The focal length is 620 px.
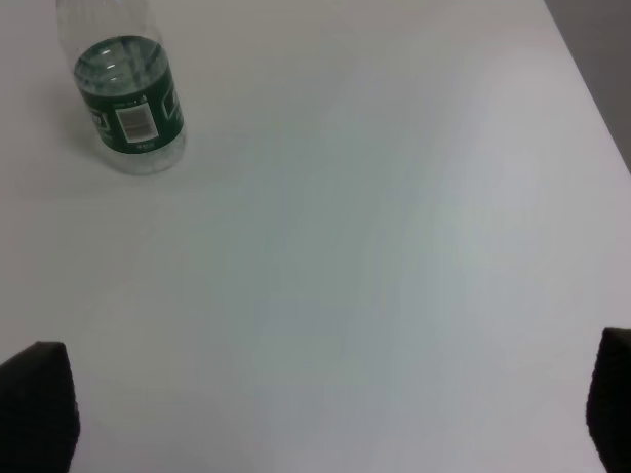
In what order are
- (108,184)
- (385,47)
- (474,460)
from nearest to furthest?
1. (474,460)
2. (108,184)
3. (385,47)

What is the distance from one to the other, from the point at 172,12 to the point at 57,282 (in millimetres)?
289

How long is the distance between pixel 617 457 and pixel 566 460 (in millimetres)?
231

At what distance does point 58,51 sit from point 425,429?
0.427m

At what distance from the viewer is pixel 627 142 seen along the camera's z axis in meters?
0.835

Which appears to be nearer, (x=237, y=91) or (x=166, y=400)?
(x=166, y=400)

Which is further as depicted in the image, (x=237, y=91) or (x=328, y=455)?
(x=237, y=91)

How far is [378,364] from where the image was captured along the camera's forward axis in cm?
35.1

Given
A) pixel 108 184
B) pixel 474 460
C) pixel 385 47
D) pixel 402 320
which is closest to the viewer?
pixel 474 460

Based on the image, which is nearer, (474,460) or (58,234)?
(474,460)

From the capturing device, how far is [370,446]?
0.324 metres

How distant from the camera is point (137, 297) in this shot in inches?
15.03

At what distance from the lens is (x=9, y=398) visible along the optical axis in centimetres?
9.6

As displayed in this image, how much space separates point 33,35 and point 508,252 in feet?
1.436

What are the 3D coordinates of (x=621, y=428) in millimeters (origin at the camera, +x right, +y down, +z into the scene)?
(55, 34, 111)

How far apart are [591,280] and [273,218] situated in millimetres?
205

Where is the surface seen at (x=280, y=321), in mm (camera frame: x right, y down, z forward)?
(-21, 51, 369)

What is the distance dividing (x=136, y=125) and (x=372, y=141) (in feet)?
0.552

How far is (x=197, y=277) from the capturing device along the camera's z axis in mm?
389

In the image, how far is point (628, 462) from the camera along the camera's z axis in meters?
0.109

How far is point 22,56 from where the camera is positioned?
1.727 feet

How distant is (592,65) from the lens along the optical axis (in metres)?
0.738

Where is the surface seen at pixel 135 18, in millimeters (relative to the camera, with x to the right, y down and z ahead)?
(-109, -132, 381)
